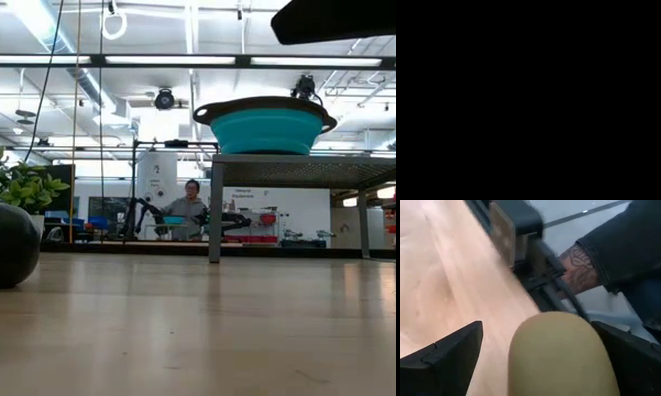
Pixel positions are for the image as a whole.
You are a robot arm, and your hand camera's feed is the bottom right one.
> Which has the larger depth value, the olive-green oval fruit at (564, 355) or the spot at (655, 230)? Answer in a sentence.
Between the spot at (655, 230) and the olive-green oval fruit at (564, 355), the one that lies farther from the camera is the spot at (655, 230).
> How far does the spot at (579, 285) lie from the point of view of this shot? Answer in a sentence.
Measured from the camera, the spot at (579, 285) is 56.9 centimeters away.
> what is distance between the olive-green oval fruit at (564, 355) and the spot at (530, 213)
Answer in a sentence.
Between the olive-green oval fruit at (564, 355) and the spot at (530, 213), the distance is 10.1 centimeters.
